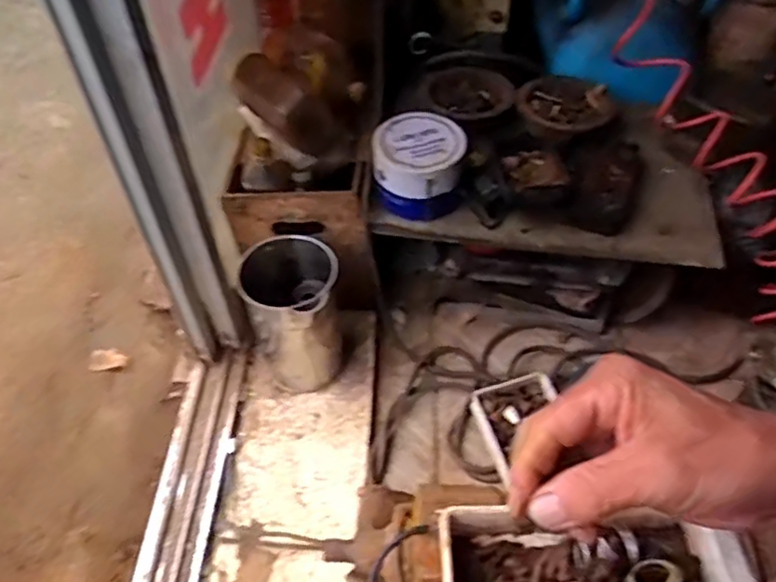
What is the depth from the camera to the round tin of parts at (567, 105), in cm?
100.8
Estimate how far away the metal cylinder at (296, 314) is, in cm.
93.1
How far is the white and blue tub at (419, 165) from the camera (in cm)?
90.0
